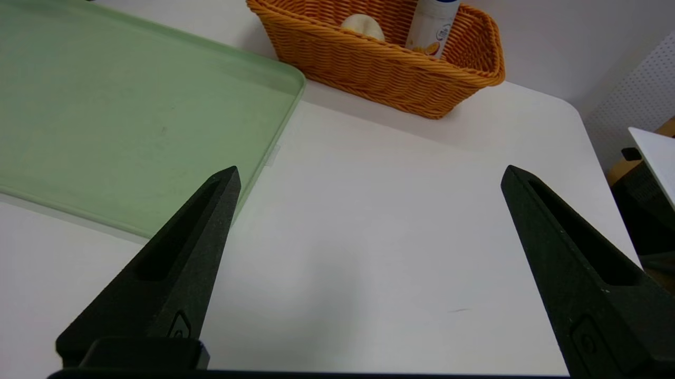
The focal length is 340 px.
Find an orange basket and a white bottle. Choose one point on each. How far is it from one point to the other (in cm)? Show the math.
Orange basket: at (404, 79), depth ≈ 38.7 cm
White bottle: at (432, 27), depth ≈ 41.4 cm
Difference in the image plane ≈ 8.4 cm
Depth difference = 41.4 - 38.7 = 2.7 cm
Distance = sqrt(difference in the image plane^2 + depth difference^2) = sqrt(8.4^2 + 2.7^2) = 8.8 cm
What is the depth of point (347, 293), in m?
0.268
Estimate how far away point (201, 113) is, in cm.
35.6
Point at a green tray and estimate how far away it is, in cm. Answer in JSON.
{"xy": [144, 107], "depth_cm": 34.4}
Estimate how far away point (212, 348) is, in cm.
22.4
